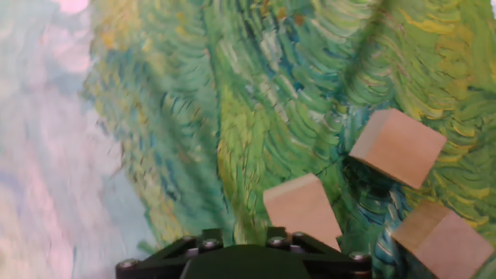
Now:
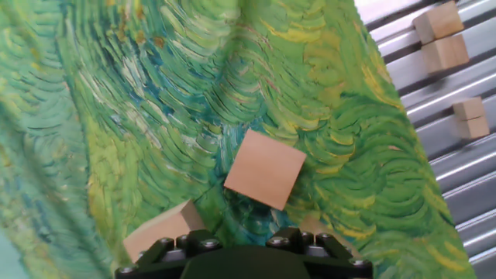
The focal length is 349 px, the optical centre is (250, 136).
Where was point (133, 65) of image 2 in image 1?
[271, 40]
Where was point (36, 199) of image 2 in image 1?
[167, 158]
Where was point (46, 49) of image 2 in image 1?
[192, 15]
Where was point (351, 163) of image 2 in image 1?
[470, 154]
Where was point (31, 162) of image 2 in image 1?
[166, 121]
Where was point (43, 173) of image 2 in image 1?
[180, 133]
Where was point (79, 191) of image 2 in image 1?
[210, 154]
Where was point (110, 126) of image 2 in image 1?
[243, 96]
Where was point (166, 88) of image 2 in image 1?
[299, 65]
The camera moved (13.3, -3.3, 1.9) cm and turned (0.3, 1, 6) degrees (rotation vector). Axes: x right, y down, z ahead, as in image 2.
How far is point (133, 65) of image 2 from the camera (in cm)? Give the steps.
In image 1: (271, 40)
Lens distortion: small
With the camera's turn undone = (271, 40) rotated by (-0.3, -1, -6) degrees = (255, 41)
Parallax in x = 255 - 133 = 122 px
Pixels from centre = 255 - 250 = 5 px
Depth = (focal length * move right - pixels from centre * move ahead) / parallax = (349 * 13.3 - 5 * 1.9) / 122 = (4641.7 - 9.5) / 122 = 4632.2 / 122 = 38.0 cm
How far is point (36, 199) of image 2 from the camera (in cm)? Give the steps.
In image 1: (167, 158)
Lens distortion: small
With the camera's turn undone = (167, 158) rotated by (-0.3, -1, -6) degrees = (163, 169)
Parallax in x = 163 - 36 = 127 px
Pixels from centre = 163 - 250 = -87 px
Depth = (focal length * move right - pixels from centre * move ahead) / parallax = (349 * 13.3 - (-87) * 1.9) / 127 = (4641.7 - (-165.3)) / 127 = 4807 / 127 = 37.9 cm
